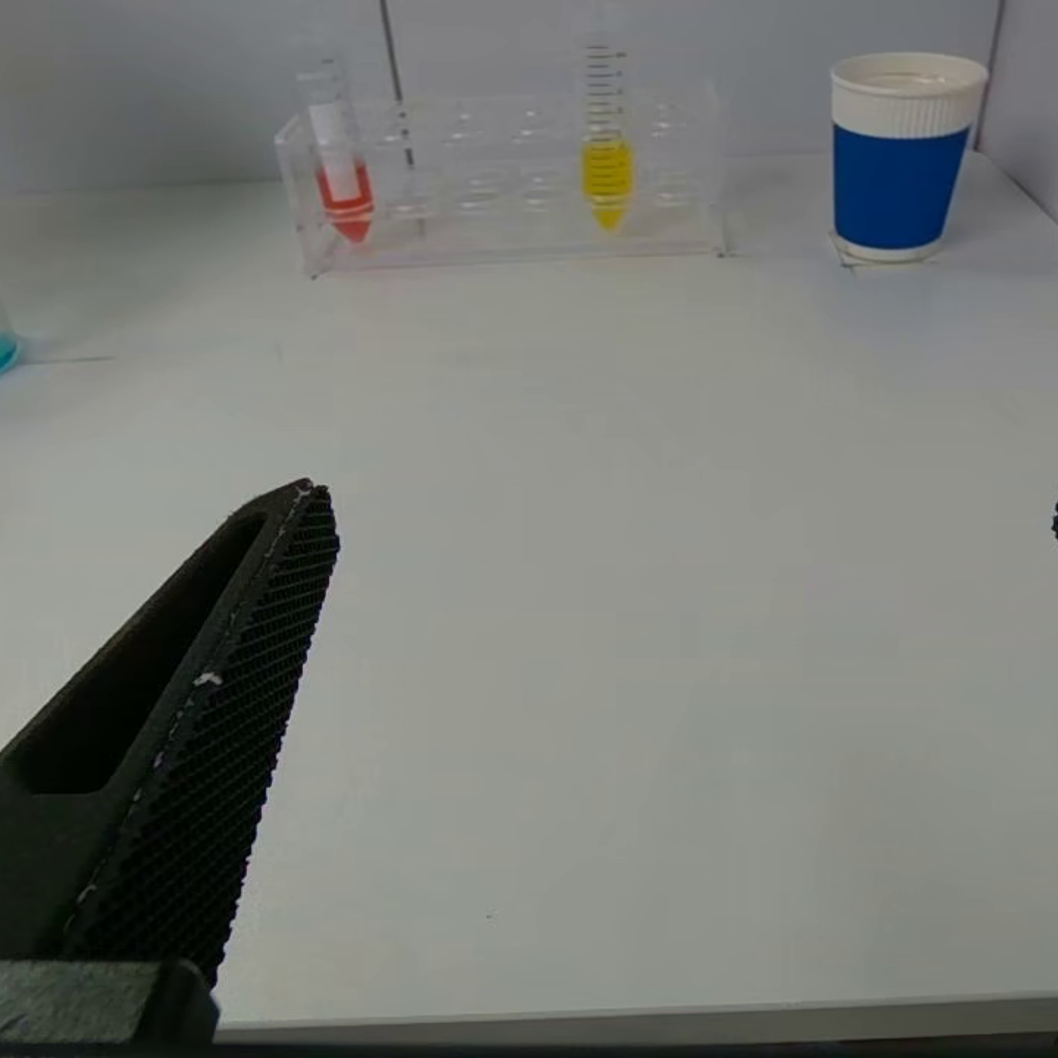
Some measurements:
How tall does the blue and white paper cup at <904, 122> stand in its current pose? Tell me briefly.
It's 9.1 centimetres tall.

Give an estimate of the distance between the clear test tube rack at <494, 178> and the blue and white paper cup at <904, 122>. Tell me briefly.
About 23.1 centimetres apart.

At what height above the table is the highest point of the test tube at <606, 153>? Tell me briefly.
Its top is 10.7 centimetres up.

